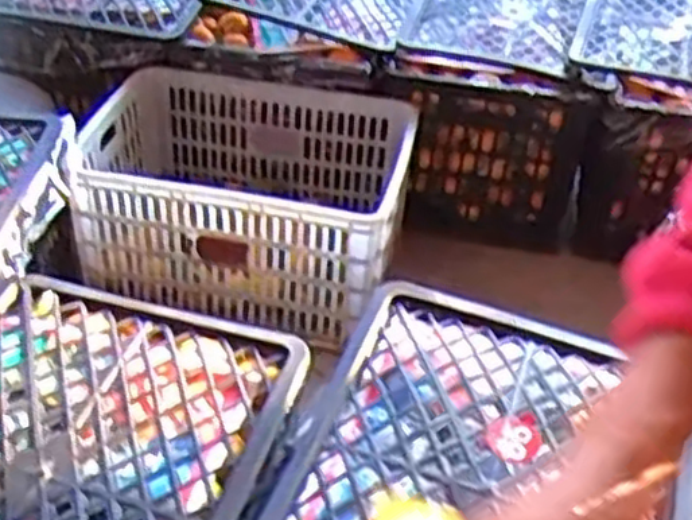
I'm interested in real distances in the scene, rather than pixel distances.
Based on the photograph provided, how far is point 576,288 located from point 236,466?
3.355ft

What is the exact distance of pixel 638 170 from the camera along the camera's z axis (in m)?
1.576

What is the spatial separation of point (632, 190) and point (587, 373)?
765mm

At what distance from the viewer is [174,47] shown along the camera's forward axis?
1.689 m

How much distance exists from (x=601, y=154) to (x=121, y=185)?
2.697ft

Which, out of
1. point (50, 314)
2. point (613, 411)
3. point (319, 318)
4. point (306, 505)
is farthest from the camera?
point (319, 318)

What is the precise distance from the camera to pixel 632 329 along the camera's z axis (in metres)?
0.379

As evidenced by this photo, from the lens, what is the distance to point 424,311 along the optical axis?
1.023m

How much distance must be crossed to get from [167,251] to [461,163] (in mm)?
544

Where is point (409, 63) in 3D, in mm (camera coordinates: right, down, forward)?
(110, -338, 1591)

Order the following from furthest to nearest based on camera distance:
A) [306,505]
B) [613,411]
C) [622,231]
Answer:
[622,231], [306,505], [613,411]

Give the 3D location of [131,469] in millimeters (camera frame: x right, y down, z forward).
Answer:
(-200, 195, 837)

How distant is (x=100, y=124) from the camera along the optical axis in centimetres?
155.5

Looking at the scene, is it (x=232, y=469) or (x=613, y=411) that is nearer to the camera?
(x=613, y=411)

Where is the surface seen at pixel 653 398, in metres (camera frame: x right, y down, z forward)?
(0.118, 0.053, 0.352)

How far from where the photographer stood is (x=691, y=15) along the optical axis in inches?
69.01

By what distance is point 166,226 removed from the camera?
142.7 centimetres

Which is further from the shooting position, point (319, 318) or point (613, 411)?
point (319, 318)

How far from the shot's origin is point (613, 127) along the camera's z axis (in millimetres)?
1544

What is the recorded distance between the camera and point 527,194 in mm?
1653

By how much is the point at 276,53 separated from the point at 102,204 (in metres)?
0.423

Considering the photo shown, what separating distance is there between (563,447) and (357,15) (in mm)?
1057

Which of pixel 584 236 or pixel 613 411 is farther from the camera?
pixel 584 236
